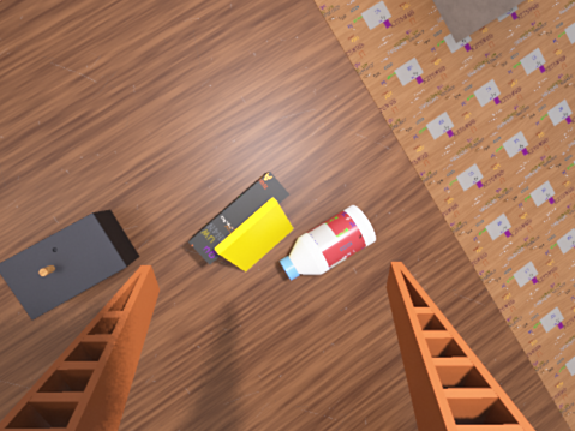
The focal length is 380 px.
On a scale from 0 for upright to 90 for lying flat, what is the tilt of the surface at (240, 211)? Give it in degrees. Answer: 90°
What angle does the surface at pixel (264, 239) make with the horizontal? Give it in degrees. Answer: 58°
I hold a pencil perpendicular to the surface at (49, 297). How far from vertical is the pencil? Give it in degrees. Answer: 0°
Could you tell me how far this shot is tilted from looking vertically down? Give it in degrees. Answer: 10°
